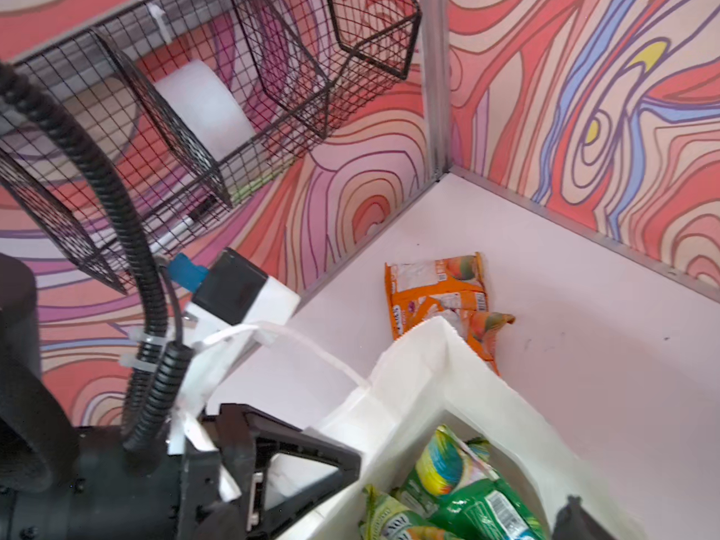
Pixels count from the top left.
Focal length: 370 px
jaw tip to the green snack pouch at (455, 488) distance (centimetres) = 26.3
the bag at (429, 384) left-right relation to gripper = right
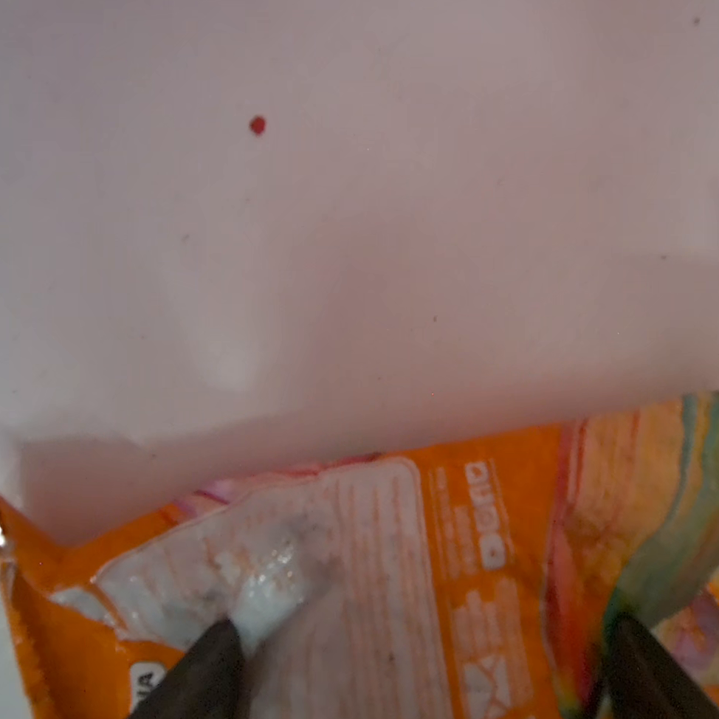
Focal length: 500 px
jaw tip to the orange pouch distance (centimetres) = 2.8
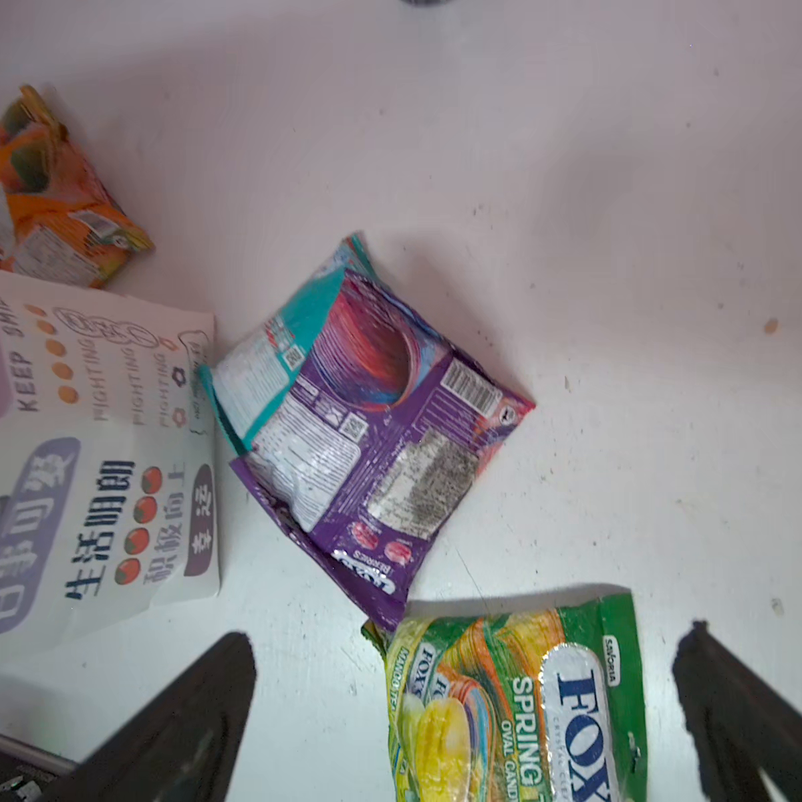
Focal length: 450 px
jaw tip to the green snack pouch at (515, 694) distance (centimetres) = 17.4
